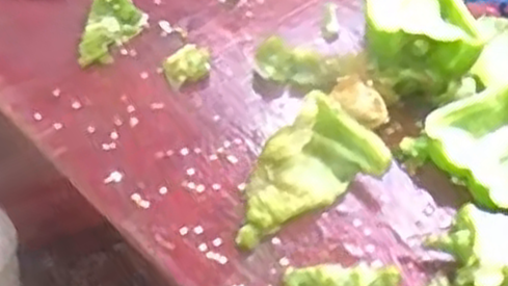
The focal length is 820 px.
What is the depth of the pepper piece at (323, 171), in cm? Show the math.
Endpoints: (356, 120), (242, 250)
Real span ≈ 11.0 cm
Apparent span = √((356 − 242)² + (250 − 120)²) = 173 px
Depth = focal length × real span ÷ apparent span = 820 × 11.0 ÷ 173 = 52.1 cm
